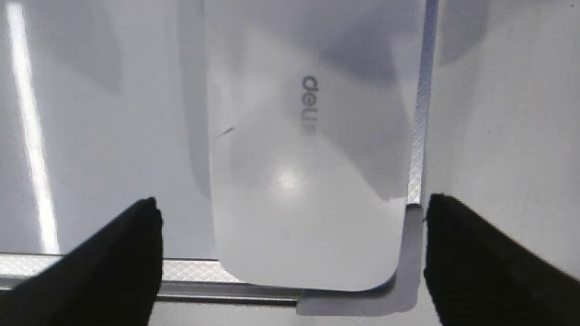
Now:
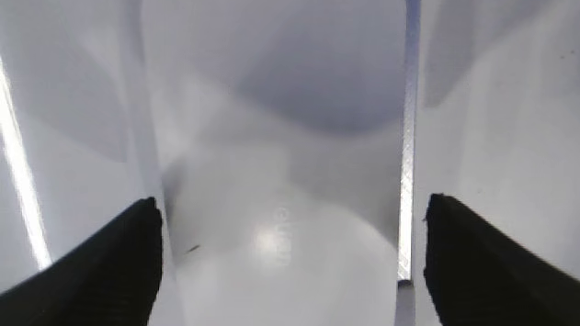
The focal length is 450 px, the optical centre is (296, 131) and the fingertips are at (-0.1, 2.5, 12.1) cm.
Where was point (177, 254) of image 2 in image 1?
[213, 136]
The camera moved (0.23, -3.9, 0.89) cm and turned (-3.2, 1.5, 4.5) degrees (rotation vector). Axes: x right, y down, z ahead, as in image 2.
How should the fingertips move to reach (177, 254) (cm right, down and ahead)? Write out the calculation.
In image 1: (213, 136)
Lens distortion: small
With the camera's turn undone = (213, 136) rotated by (3.2, -1.5, -4.5) degrees = (200, 118)
Disparity in y = 118 - 254 = -136 px
Pixels from centre = 118 - 131 = -13 px
Depth = (focal length * move down - pixels from centre * move ahead) / disparity = (450 * (-3.9) - (-13) * 0.89) / (-136) = (-1755 - (-11.57)) / (-136) = -1743.43 / (-136) = 12.8 cm
Right of the camera = (x - centre x) * depth / focal length = (177 - 296) * 12.8 / 450 = -3.4 cm
Down from the camera = (y - centre y) * depth / focal length = (254 - 131) * 12.8 / 450 = 3.5 cm
Offset = (right, down, depth) - fingertips = (-3.4, 3.5, 12.8) - (-0.1, 2.5, 12.1) = (-3.3, 1.0, 0.7) cm
Between the fingers? maybe
